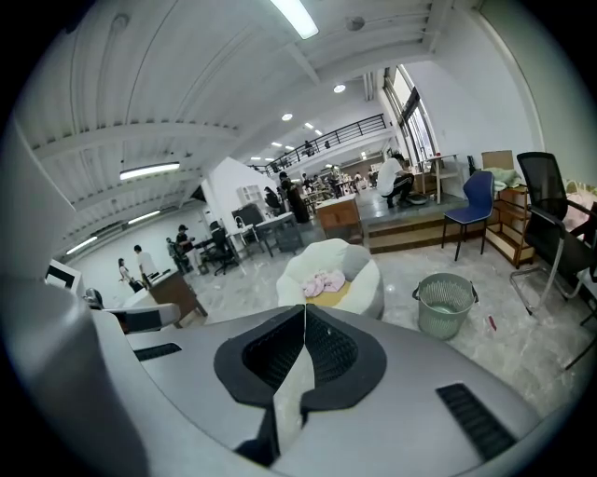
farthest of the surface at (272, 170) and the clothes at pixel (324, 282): surface at (272, 170)
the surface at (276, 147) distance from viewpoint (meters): 6.309
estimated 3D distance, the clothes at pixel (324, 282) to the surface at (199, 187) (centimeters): 550.1
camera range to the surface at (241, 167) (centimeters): 499.5
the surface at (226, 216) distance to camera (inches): 146.4
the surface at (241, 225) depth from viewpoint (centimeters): 351.5
